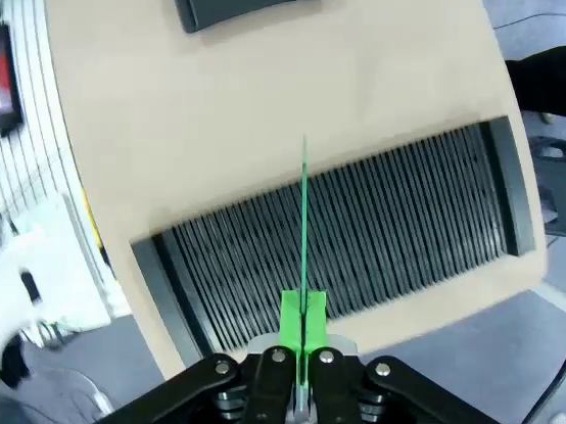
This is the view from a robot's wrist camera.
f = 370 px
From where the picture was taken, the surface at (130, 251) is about 18.1 in away.
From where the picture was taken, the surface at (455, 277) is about 17.7 in away.
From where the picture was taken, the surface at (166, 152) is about 17.3 in away.
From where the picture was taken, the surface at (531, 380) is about 56.5 in away.
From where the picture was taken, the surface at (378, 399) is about 3.7 in away.
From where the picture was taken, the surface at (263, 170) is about 17.3 in away.
